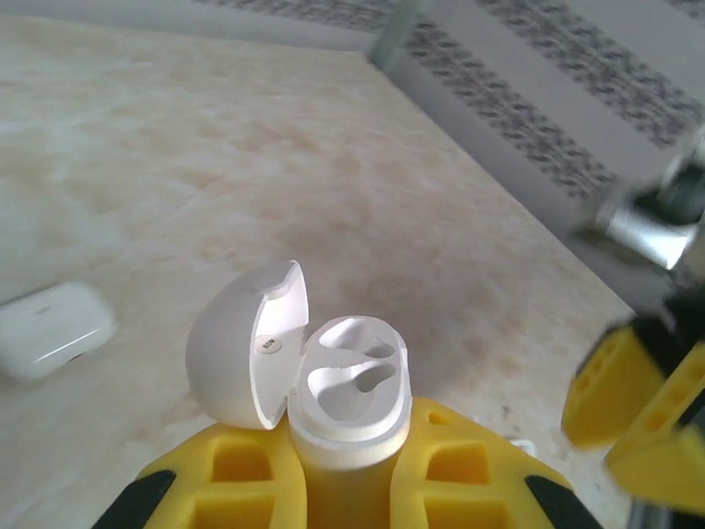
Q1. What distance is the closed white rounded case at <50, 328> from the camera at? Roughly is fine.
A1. 23 centimeters.

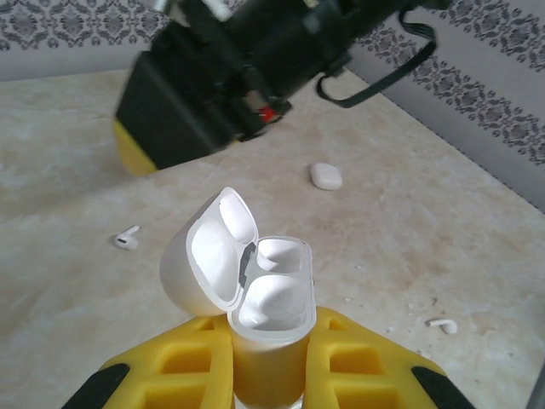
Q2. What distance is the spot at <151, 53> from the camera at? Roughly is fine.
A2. 16 centimeters.

